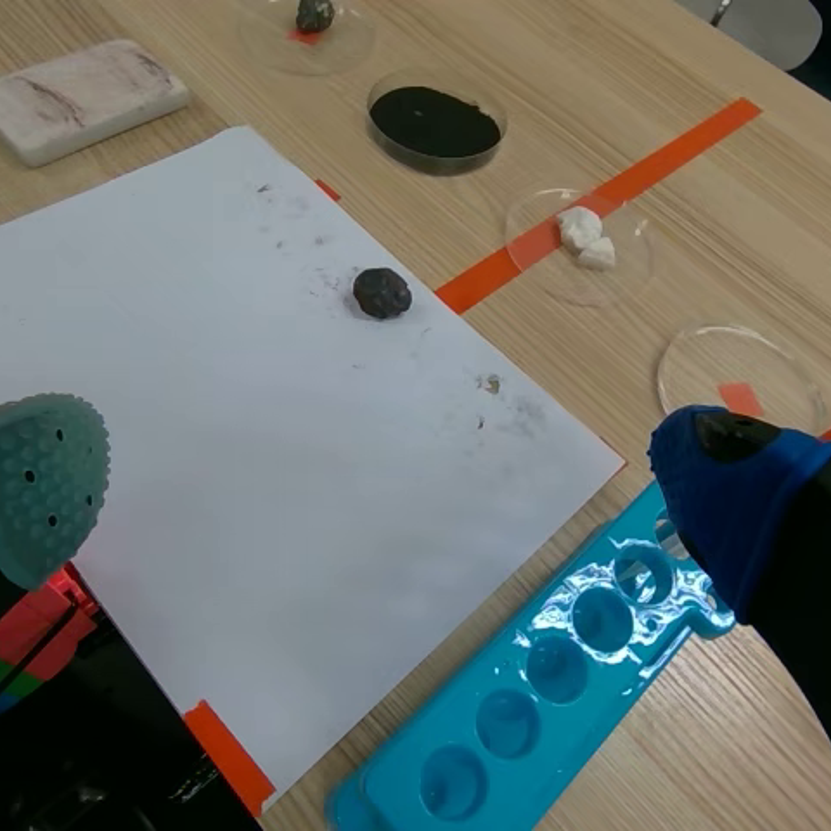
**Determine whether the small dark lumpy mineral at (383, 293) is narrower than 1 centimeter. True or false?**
false

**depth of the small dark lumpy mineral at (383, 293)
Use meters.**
0.337 meters

